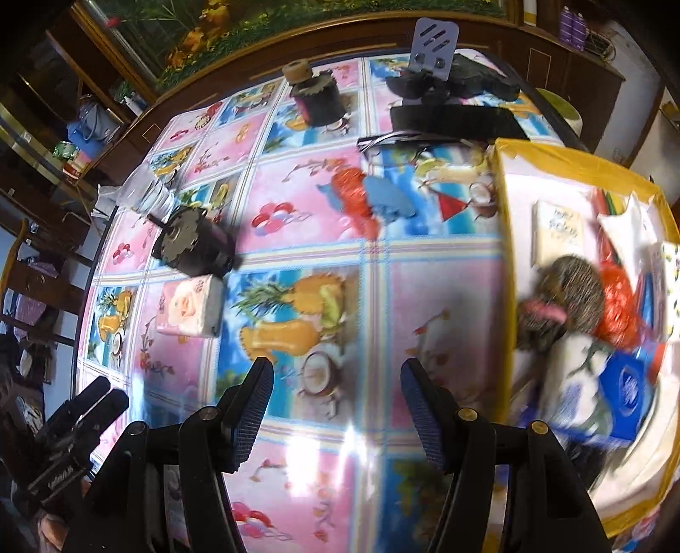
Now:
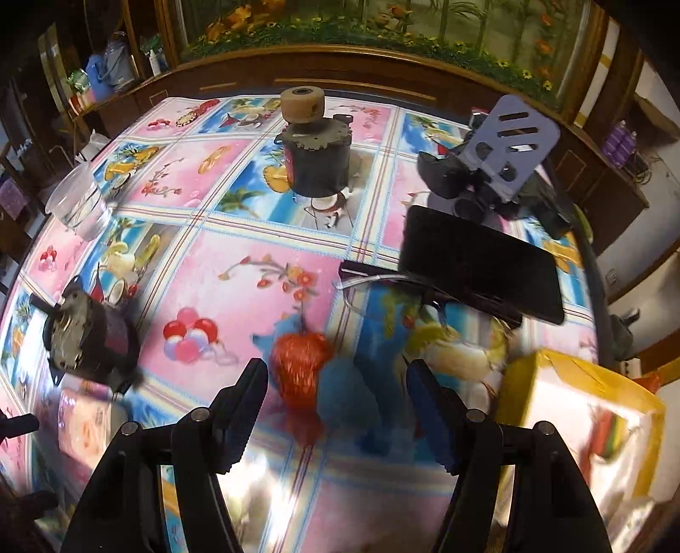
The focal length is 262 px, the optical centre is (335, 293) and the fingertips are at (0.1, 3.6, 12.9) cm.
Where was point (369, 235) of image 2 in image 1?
[370, 130]
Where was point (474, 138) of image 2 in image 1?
[412, 53]
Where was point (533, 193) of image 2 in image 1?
[474, 74]
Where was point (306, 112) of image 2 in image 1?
[303, 73]
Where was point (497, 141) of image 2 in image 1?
[425, 48]
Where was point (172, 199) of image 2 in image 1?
[224, 163]
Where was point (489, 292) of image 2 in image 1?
[459, 134]
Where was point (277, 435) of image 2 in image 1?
[350, 242]
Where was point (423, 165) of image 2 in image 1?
[390, 84]
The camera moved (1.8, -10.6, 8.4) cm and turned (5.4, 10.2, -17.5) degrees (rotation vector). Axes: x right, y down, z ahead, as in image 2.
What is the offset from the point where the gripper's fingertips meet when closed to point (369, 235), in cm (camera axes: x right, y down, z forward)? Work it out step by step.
Match in image 1: (370, 130)
Lens distortion: too large to triangulate
Depth by eye ≈ 20.4 cm
Right of the camera ≈ 2.7 cm
Down from the camera ≈ -4.7 cm
From the fingertips = (right, down, depth) − fingertips = (2.7, -4.7, 20.4) − (0.1, 3.6, 12.9) = (2.6, -8.3, 7.5) cm
If I closed now, would that point be between the fingertips? no
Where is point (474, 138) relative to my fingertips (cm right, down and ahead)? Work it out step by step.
Match in image 1: (412, 53)
Lens distortion: too large to triangulate
Depth by eye ≈ 16.6 cm
Right of the camera ≈ 11.5 cm
Down from the camera ≈ -12.9 cm
From the fingertips = (right, down, depth) − fingertips = (11.5, -12.9, 16.6) − (0.1, 3.6, 12.9) = (11.4, -16.5, 3.7) cm
If I closed now, would that point be between the fingertips? no
